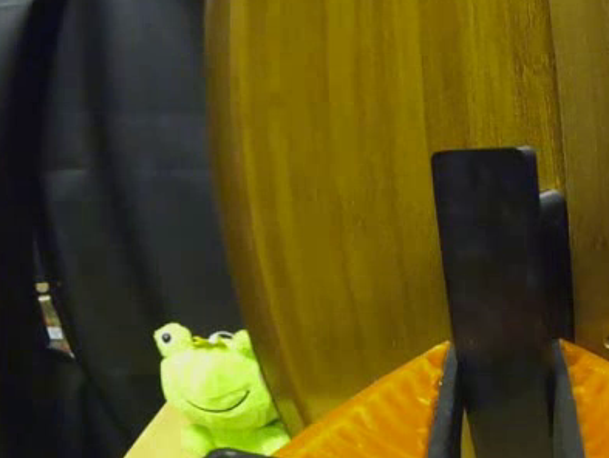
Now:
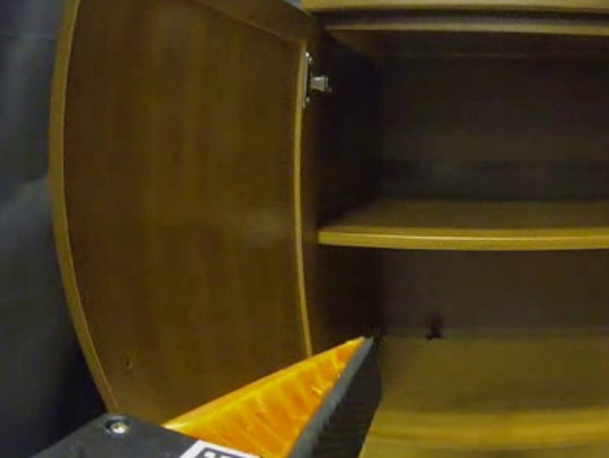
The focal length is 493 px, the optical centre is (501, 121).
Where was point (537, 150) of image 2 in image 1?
hidden
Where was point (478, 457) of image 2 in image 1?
out of view
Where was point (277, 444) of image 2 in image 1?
on the gripper
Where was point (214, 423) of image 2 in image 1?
on the gripper
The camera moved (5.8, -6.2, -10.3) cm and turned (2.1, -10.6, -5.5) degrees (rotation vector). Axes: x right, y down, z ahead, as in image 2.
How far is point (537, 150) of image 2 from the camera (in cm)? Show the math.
In image 1: hidden, so can't triangulate
Depth by eye ≈ 76.2 cm
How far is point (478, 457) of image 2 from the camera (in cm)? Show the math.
In image 1: out of view, so can't triangulate
Depth by eye ≈ 46.8 cm
